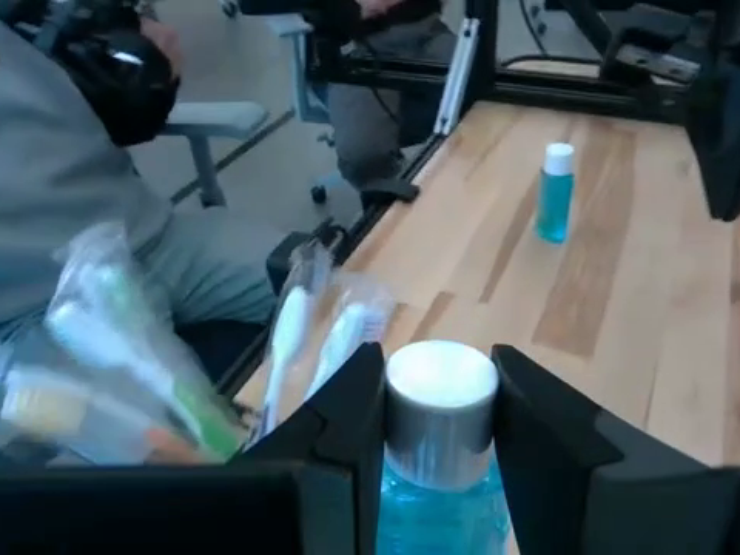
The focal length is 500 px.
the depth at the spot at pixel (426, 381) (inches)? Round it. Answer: Approximately 4 in
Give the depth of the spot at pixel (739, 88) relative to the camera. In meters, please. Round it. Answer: Approximately 0.26 m
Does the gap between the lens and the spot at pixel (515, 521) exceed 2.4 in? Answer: Yes
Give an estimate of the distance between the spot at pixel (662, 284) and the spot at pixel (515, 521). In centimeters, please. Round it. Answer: Approximately 40 cm
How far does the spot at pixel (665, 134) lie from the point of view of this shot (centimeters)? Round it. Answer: Approximately 59 cm
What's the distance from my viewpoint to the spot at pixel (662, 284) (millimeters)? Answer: Approximately 412 mm
